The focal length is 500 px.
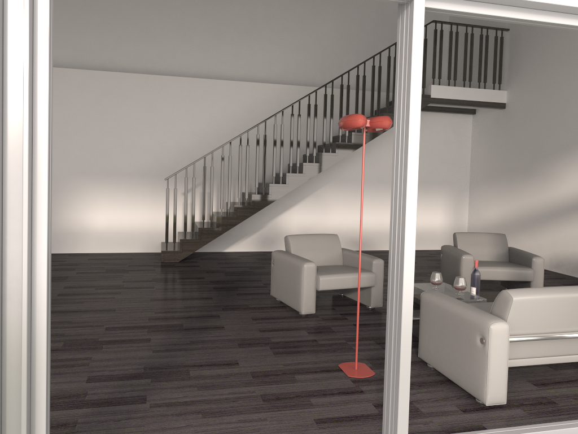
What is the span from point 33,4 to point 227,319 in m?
3.45

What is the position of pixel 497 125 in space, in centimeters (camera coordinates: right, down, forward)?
(382, -133, 920)

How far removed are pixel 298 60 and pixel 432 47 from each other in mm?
2996

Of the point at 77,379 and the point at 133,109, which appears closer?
the point at 77,379

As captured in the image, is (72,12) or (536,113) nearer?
(536,113)

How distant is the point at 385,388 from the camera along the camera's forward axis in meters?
2.42

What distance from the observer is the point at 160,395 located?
3070mm

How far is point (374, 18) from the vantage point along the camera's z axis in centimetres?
1039

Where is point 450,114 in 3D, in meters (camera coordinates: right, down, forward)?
(3.16, -1.62, 9.81)

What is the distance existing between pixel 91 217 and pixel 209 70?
139 inches

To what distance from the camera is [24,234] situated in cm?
183

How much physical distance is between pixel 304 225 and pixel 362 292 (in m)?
3.93

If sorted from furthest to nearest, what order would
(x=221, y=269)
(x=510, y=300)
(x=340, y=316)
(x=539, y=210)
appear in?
(x=539, y=210)
(x=221, y=269)
(x=340, y=316)
(x=510, y=300)

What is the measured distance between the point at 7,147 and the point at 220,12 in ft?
27.8

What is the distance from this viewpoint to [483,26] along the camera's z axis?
8.77 m

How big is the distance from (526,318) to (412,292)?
122 centimetres

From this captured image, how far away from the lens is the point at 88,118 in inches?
323

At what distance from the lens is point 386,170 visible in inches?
375

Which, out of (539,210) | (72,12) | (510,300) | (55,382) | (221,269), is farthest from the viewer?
(72,12)

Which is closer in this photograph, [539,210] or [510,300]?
[510,300]

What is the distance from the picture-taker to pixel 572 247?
746 cm

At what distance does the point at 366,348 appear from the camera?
4.02 metres

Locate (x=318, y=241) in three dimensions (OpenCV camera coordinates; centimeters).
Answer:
(33, 49, 563)
